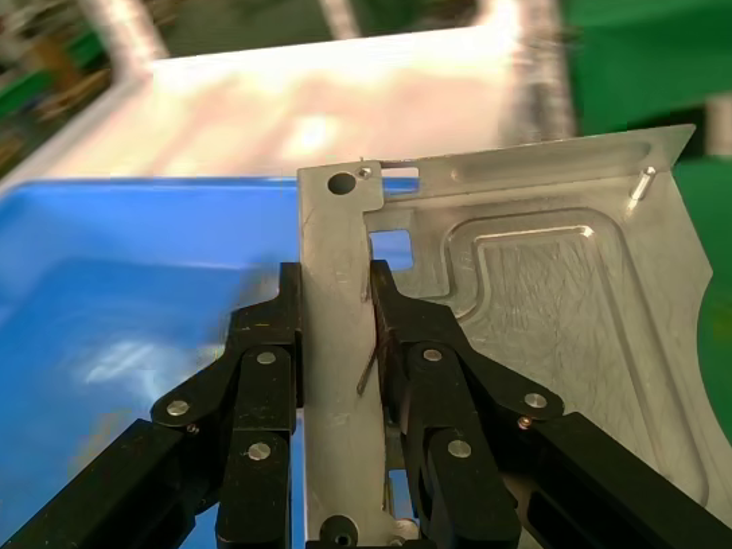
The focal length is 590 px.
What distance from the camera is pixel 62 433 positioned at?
0.35 m

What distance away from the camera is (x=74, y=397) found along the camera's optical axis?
36.6 centimetres

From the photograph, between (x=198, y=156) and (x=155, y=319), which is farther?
(x=198, y=156)

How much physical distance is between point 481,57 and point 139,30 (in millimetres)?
502

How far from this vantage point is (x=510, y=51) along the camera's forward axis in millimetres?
574

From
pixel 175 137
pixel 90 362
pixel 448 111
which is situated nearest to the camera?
pixel 90 362

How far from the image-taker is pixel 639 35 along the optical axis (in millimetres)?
1295

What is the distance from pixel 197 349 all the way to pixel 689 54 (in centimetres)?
131.9

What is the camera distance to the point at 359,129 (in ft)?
1.80

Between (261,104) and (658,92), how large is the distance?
105.8 centimetres

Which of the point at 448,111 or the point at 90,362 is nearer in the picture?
the point at 90,362

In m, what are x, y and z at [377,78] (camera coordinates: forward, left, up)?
(0.619, -0.010, 0.206)

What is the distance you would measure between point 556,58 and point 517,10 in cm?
90.0

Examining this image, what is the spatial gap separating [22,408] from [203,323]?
0.445 feet

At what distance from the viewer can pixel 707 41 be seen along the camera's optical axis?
1.28m

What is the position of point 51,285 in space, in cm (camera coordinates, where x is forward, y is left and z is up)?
(45.8, 26.1, -1.0)

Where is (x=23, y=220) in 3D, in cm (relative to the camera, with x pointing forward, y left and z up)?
(44.4, 27.8, 4.4)

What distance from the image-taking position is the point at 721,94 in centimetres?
135.2

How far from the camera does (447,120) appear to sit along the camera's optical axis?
0.51m

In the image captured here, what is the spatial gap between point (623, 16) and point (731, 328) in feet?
3.00

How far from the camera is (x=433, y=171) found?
21.2cm

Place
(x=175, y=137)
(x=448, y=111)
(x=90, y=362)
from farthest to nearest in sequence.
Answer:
(x=175, y=137) > (x=448, y=111) > (x=90, y=362)

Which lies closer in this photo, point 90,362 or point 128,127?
point 90,362
